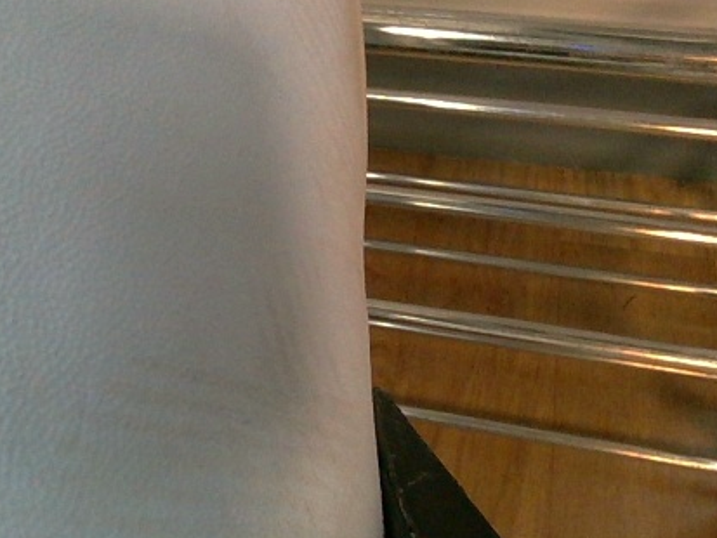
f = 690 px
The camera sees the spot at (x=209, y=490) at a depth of 6.3cm.
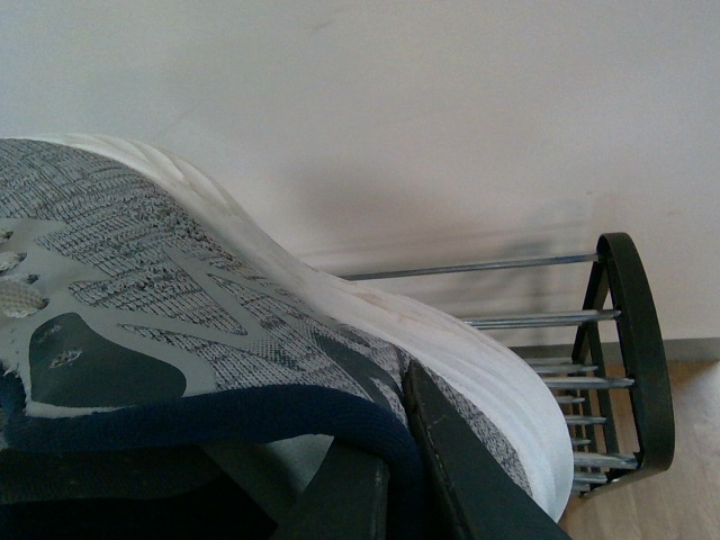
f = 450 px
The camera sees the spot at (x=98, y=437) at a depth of 6.9cm.
